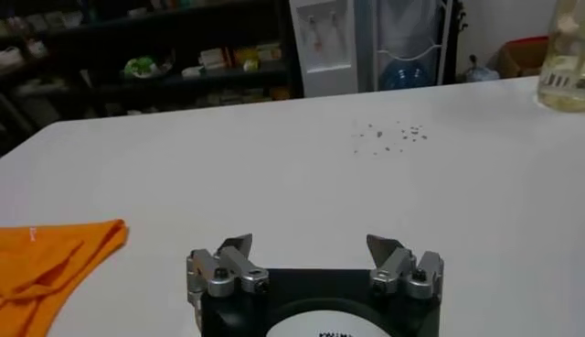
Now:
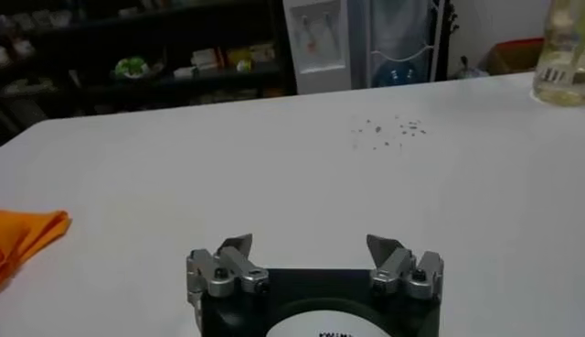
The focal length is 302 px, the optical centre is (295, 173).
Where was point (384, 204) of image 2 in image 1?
[383, 209]
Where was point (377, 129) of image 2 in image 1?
[379, 134]
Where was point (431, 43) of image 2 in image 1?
[439, 42]
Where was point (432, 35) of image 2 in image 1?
[440, 33]
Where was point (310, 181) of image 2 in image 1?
[311, 186]
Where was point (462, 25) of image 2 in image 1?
[471, 23]
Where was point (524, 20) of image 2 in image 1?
[535, 18]
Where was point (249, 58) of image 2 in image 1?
[255, 57]
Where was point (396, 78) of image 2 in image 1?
[403, 77]
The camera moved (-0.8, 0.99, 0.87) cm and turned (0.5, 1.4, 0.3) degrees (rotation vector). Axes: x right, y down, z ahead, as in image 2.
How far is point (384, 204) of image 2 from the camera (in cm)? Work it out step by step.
Same point in image 1: (383, 209)
Lens distortion: small
Without the rotation = (383, 209) rotated by (-0.5, -1.4, -0.3) degrees = (375, 211)
Shift in x = 375 - 384 = -9 px, too small to triangulate
Estimated depth ~ 38.1 cm
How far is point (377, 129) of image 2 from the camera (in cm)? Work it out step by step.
Same point in image 1: (379, 134)
Lens distortion: small
Without the rotation = (379, 134) rotated by (-0.5, -1.4, -0.3) degrees = (371, 137)
Shift in y = 137 - 129 = 8 px, too small to triangulate
Estimated depth ~ 50.4 cm
